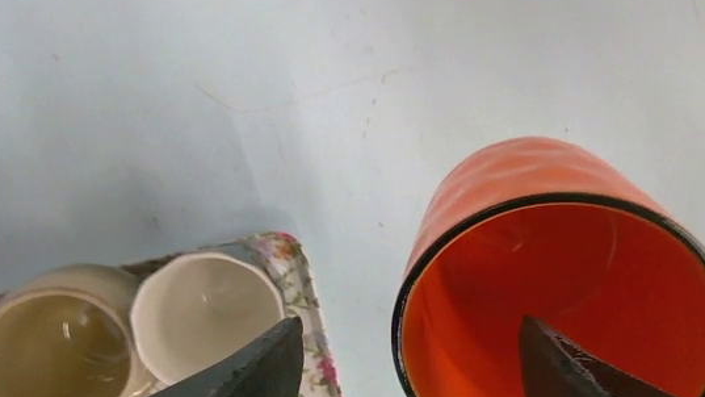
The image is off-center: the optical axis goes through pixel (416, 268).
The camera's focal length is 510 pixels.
**Find the displacement vector from the gripper fingertips to the orange mug, in millimetres, with components along the camera axes, x right, y down, z forward.**
(49, -32, 51)

